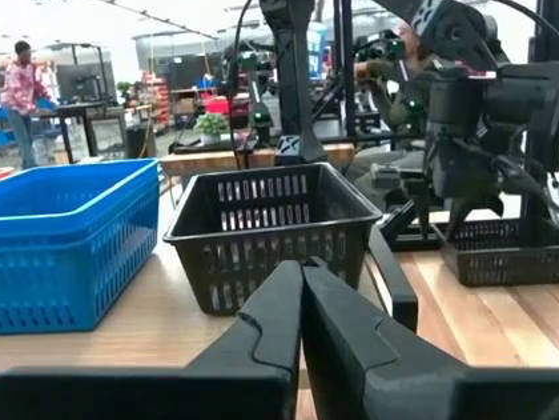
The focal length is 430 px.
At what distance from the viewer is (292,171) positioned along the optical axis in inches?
13.57

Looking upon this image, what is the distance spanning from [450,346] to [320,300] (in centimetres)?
41.4

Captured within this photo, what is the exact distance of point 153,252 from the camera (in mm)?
349

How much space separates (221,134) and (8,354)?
1.771m

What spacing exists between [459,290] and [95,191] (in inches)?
17.34

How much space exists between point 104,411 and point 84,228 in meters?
0.203

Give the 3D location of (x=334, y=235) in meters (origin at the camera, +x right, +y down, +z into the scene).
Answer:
(0.027, 0.012, 0.215)

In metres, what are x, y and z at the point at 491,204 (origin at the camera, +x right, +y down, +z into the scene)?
(0.255, -0.006, 0.524)

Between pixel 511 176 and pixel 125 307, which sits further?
pixel 511 176

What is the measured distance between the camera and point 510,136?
482 mm

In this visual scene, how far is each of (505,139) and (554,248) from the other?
154 mm

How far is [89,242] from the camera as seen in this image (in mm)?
224

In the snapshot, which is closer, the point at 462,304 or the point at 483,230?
the point at 462,304

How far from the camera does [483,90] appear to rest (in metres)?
0.476

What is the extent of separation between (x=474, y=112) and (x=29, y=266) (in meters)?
0.456

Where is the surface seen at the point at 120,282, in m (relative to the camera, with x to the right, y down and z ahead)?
(-0.103, 0.046, 0.275)

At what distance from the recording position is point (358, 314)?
0.243 feet

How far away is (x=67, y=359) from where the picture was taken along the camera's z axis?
0.220 meters

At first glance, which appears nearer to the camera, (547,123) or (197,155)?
(547,123)

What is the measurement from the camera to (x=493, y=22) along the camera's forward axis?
46.9cm

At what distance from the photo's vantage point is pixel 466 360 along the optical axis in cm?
41.6

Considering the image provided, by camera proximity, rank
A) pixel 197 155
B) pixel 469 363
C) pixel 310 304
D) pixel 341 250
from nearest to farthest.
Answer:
pixel 310 304 → pixel 341 250 → pixel 469 363 → pixel 197 155

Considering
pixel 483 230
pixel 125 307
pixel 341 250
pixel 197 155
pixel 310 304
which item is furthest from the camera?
pixel 197 155
